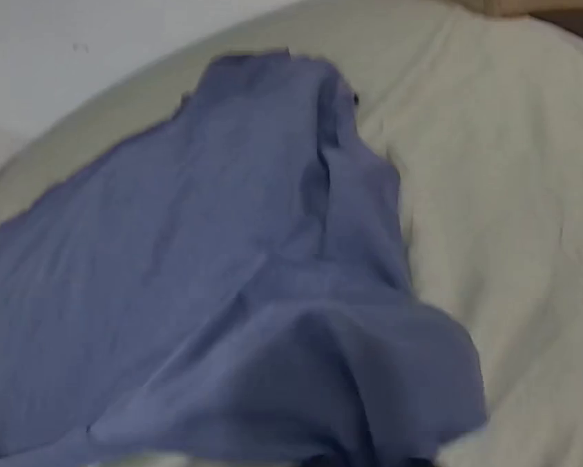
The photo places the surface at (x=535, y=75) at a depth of 363 mm.
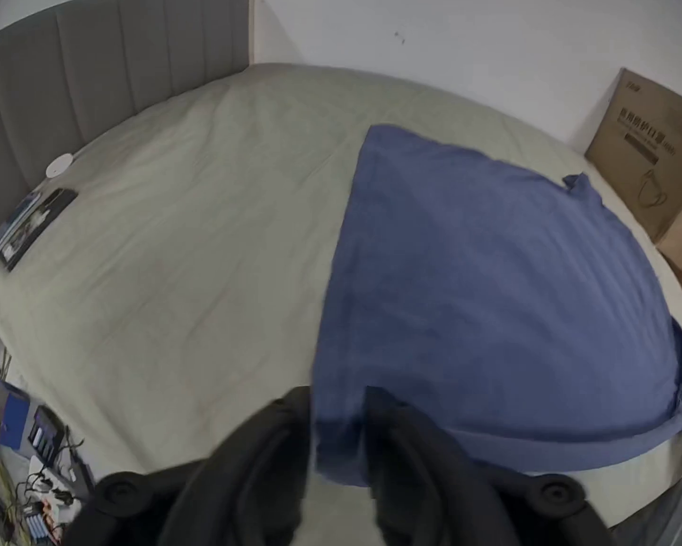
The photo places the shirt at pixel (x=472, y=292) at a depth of 209 mm.
